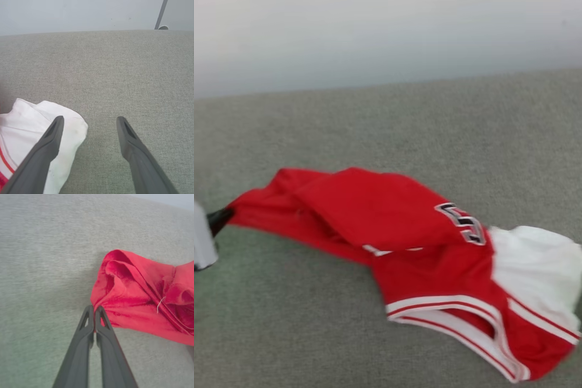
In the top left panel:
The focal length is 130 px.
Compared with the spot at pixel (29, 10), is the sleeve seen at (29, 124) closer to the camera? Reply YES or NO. YES
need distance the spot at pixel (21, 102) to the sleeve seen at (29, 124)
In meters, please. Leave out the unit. 0.040
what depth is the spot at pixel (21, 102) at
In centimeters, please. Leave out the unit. 18.9
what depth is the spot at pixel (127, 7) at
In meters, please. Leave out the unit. 0.448
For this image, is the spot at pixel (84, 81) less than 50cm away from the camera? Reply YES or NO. YES
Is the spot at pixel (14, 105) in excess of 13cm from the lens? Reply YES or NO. YES
